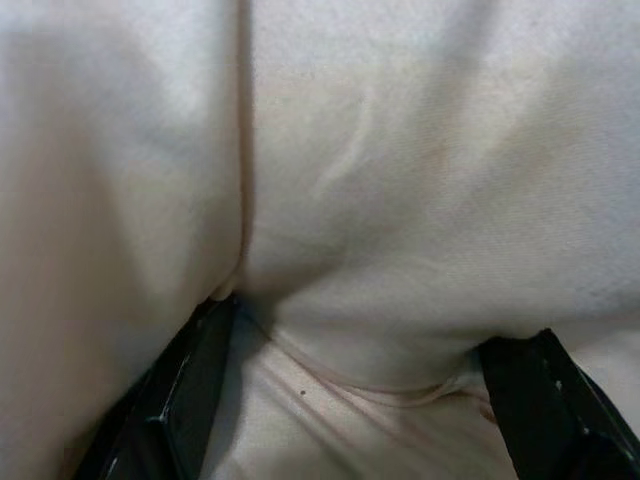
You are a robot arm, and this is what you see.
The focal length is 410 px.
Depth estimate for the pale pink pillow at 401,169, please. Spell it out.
Six centimetres.

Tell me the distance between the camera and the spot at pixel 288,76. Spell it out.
Six centimetres.

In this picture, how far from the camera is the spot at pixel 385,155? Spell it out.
Six centimetres.

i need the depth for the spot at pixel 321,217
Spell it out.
Seven centimetres.

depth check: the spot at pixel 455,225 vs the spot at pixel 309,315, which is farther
The spot at pixel 309,315.

